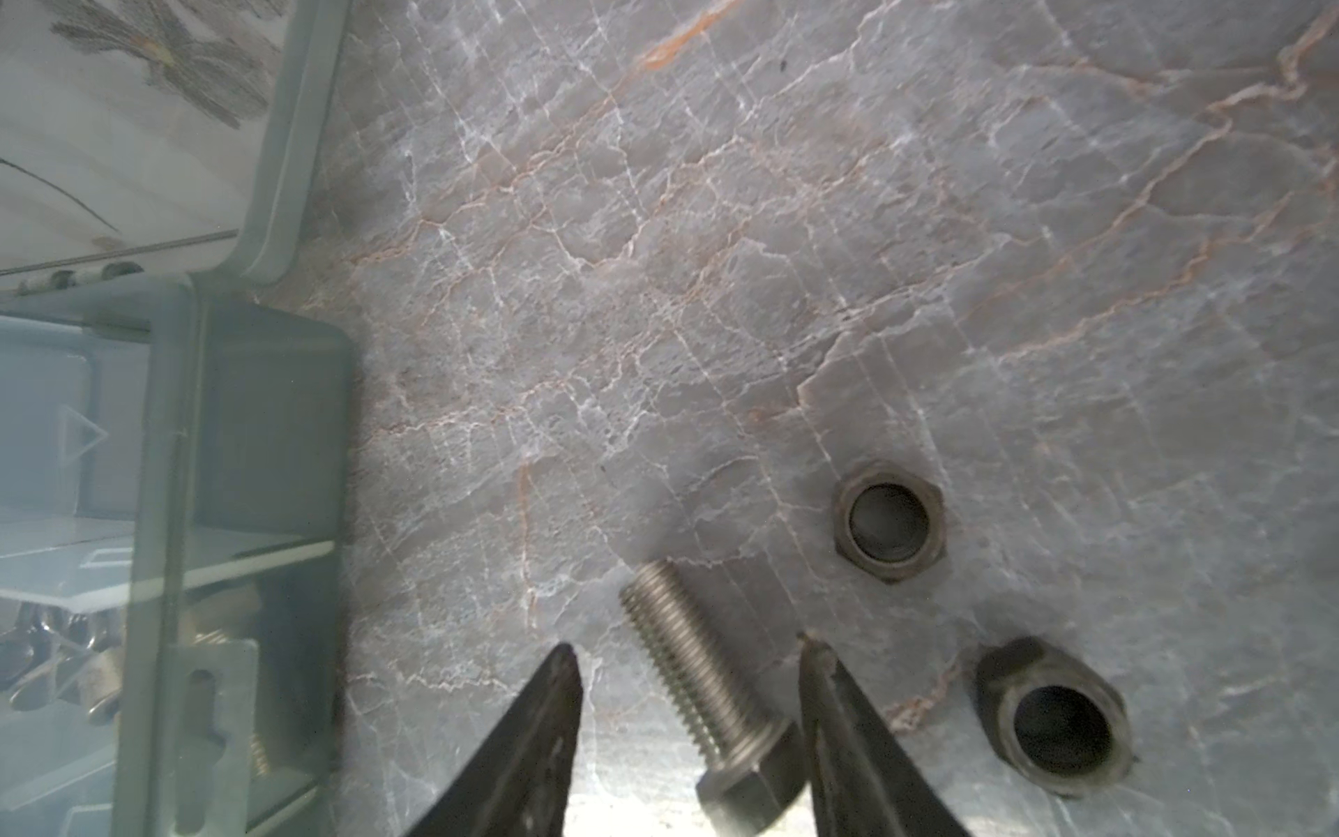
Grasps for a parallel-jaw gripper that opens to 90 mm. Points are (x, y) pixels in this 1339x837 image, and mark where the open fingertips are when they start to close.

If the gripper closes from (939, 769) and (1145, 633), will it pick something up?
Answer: Yes

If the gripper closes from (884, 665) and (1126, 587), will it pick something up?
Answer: No

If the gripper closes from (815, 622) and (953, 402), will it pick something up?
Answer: Yes

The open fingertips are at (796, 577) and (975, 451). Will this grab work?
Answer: Yes

